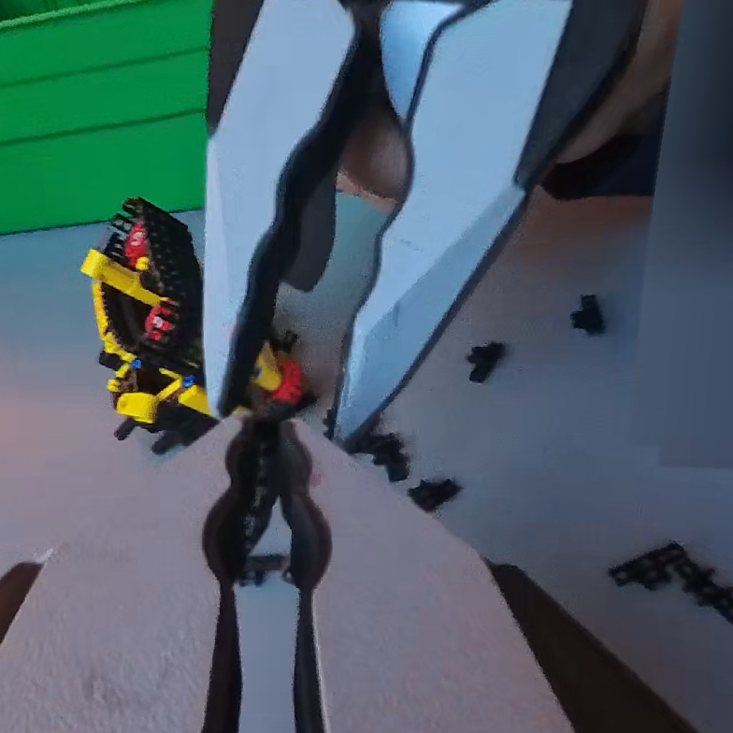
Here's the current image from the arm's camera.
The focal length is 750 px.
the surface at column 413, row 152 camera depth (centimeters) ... 17.2
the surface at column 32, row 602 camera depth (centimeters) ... 8.1
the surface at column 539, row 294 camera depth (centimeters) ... 31.5
